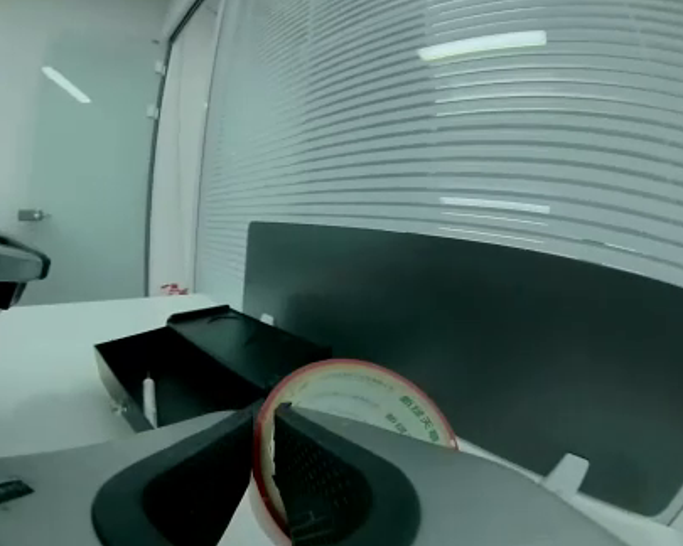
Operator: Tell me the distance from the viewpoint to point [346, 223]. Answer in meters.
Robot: 0.452m
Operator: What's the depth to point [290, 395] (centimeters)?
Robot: 11.4cm
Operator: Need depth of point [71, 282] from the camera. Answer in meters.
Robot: 0.998m
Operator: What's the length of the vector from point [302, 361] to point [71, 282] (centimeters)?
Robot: 171.8cm
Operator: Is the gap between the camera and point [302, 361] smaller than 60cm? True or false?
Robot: true
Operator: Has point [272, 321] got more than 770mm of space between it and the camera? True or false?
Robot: false
